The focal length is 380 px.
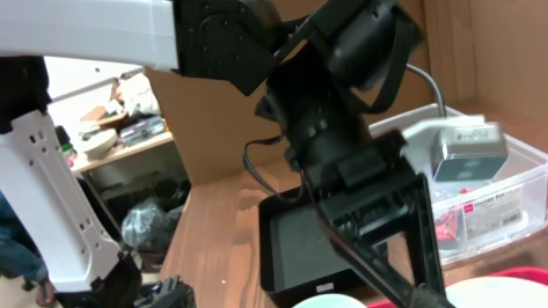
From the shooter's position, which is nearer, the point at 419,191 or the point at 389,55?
the point at 419,191

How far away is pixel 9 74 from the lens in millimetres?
355

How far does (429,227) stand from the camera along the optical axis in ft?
0.687

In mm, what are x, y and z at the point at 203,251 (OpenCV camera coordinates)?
(-129, 182, 704)

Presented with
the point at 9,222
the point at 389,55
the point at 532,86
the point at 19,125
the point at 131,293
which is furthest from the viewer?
the point at 9,222

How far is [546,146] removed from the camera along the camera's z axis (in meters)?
0.631

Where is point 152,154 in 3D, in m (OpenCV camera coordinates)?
(-0.584, 0.005, 1.873)

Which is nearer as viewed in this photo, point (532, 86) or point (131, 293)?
point (131, 293)

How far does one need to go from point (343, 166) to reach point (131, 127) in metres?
1.639

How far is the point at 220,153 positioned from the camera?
944 mm

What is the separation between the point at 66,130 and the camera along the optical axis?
74.28 inches

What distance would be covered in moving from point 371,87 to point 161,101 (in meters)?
0.720

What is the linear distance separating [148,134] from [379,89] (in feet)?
5.062

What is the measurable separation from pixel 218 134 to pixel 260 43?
685 millimetres

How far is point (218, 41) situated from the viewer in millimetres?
259

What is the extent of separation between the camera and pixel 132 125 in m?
1.720

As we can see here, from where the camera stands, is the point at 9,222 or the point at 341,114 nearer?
the point at 341,114

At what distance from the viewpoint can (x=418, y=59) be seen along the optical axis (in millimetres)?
879

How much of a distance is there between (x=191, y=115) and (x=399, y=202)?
29.52 inches

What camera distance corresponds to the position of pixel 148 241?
1765 millimetres

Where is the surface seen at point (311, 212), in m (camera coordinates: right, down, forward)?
(0.070, 0.110, 0.698)

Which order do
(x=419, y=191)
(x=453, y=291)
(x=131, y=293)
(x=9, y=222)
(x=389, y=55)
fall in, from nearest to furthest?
(x=419, y=191), (x=389, y=55), (x=453, y=291), (x=131, y=293), (x=9, y=222)

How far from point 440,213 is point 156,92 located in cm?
68.0
